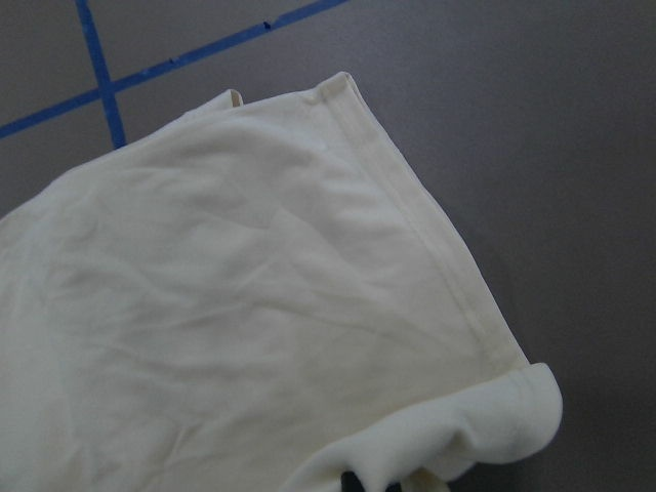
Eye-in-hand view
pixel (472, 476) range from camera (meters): 0.247
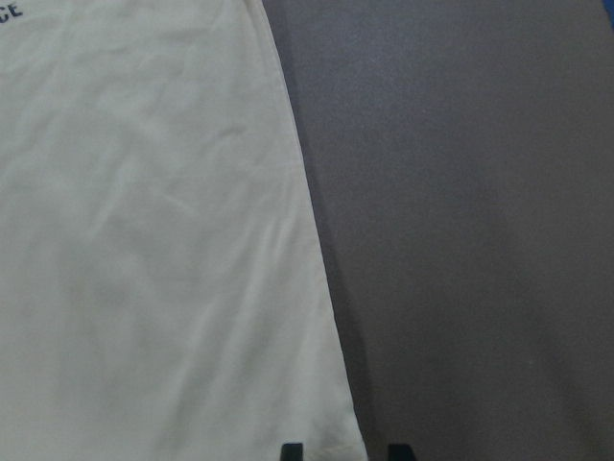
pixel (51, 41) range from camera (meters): 0.218
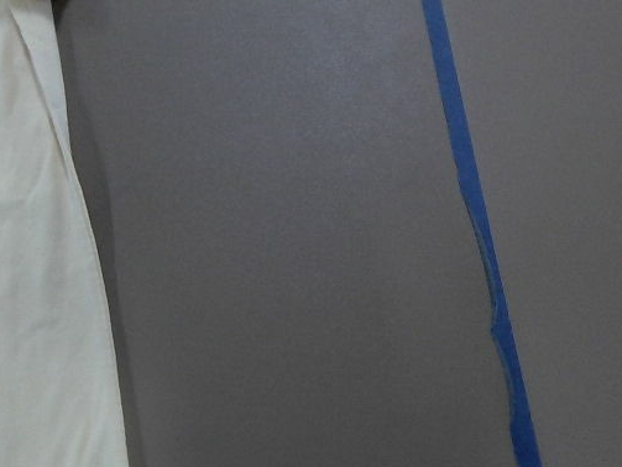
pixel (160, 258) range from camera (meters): 0.259
